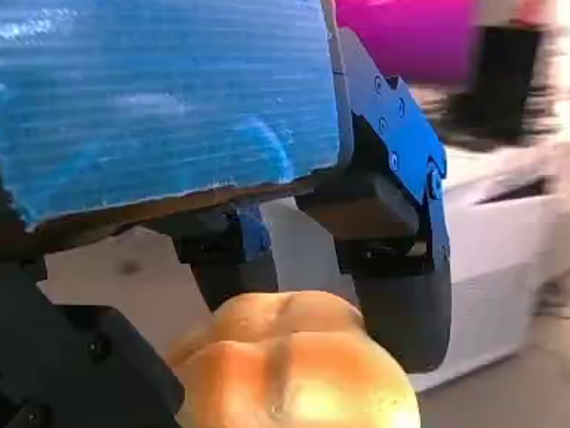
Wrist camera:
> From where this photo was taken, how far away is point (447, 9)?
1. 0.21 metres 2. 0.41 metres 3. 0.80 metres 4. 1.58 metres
4. 1.58 metres
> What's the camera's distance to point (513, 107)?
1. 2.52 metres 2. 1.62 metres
2. 1.62 metres
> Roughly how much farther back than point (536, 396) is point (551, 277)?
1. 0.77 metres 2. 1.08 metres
1. 0.77 metres
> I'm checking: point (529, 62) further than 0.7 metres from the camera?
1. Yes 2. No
1. Yes
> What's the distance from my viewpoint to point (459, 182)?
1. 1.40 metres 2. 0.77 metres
1. 1.40 metres
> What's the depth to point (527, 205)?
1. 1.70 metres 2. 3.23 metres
1. 1.70 metres
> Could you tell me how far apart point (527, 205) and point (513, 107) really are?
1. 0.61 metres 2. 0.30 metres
2. 0.30 metres
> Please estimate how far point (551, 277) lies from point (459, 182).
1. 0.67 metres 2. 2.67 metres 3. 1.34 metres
3. 1.34 metres
